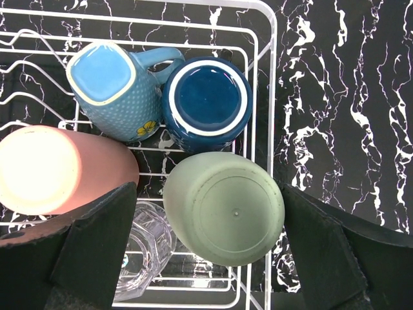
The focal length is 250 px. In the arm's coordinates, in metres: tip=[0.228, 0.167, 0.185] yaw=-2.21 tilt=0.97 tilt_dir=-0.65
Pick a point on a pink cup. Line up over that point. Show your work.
Pink cup: pixel (58, 169)
Where the gripper would land: (206, 190)
Gap right in the image ≈ -0.098 m
Gap up in the image ≈ 0.014 m
Image right, in the arm's axes = (cos(yaw), sin(yaw)) = (cos(-2.21), sin(-2.21)) = (-0.597, -0.803)
Image up, in the arm's axes = (-sin(yaw), cos(yaw)) = (0.803, -0.597)
Move = gap right * image right + gap up * image up = -0.098 * (-0.597, -0.803) + 0.014 * (0.803, -0.597) = (0.070, 0.070) m
New position = tip + move = (0.228, 0.167) + (0.070, 0.070) = (0.298, 0.237) m
Distance to move = sqrt(0.070^2 + 0.070^2) = 0.099 m
Lined up already (within 0.02 m)? 0.099 >= 0.02, so no
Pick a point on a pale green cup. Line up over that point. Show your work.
Pale green cup: pixel (226, 207)
Where the gripper would land: (206, 190)
Gap right in the image ≈ 0.010 m
Gap up in the image ≈ -0.007 m
Image right, in the arm's axes = (cos(yaw), sin(yaw)) = (cos(-2.21), sin(-2.21)) = (-0.597, -0.803)
Image up, in the arm's axes = (-sin(yaw), cos(yaw)) = (0.803, -0.597)
Move = gap right * image right + gap up * image up = 0.010 * (-0.597, -0.803) + (-0.007) * (0.803, -0.597) = (-0.012, -0.004) m
New position = tip + move = (0.228, 0.167) + (-0.012, -0.004) = (0.216, 0.163) m
Distance to move = sqrt((-0.012)^2 + (-0.004)^2) = 0.013 m
Lined up already (within 0.02 m)? 0.013 < 0.02, so yes
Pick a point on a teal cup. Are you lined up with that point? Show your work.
Teal cup: pixel (112, 90)
Where the gripper would land: (206, 190)
Gap right in the image ≈ -0.073 m
Gap up in the image ≈ 0.079 m
Image right, in the arm's axes = (cos(yaw), sin(yaw)) = (cos(-2.21), sin(-2.21)) = (-0.597, -0.803)
Image up, in the arm's axes = (-sin(yaw), cos(yaw)) = (0.803, -0.597)
Move = gap right * image right + gap up * image up = -0.073 * (-0.597, -0.803) + 0.079 * (0.803, -0.597) = (0.107, 0.011) m
New position = tip + move = (0.228, 0.167) + (0.107, 0.011) = (0.335, 0.178) m
Distance to move = sqrt(0.107^2 + 0.011^2) = 0.108 m
Lined up (within 0.02 m)? 0.108 >= 0.02, so no
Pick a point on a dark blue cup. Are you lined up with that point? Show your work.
Dark blue cup: pixel (206, 97)
Where the gripper would land: (206, 190)
Gap right in the image ≈ 0.002 m
Gap up in the image ≈ 0.081 m
Image right, in the arm's axes = (cos(yaw), sin(yaw)) = (cos(-2.21), sin(-2.21)) = (-0.597, -0.803)
Image up, in the arm's axes = (-sin(yaw), cos(yaw)) = (0.803, -0.597)
Move = gap right * image right + gap up * image up = 0.002 * (-0.597, -0.803) + 0.081 * (0.803, -0.597) = (0.064, -0.050) m
New position = tip + move = (0.228, 0.167) + (0.064, -0.050) = (0.292, 0.117) m
Distance to move = sqrt(0.064^2 + (-0.050)^2) = 0.081 m
Lined up (within 0.02 m)? 0.081 >= 0.02, so no
